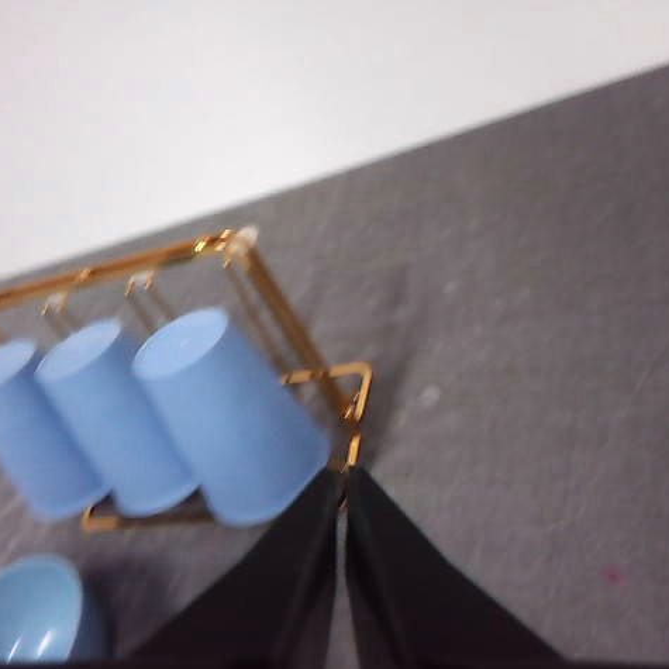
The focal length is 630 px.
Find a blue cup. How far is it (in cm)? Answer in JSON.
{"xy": [252, 447], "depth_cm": 34.0}
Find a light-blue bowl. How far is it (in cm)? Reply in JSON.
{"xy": [31, 613], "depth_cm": 40.7}
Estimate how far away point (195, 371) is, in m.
0.320
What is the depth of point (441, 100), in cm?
68.2
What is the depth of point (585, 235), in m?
0.486
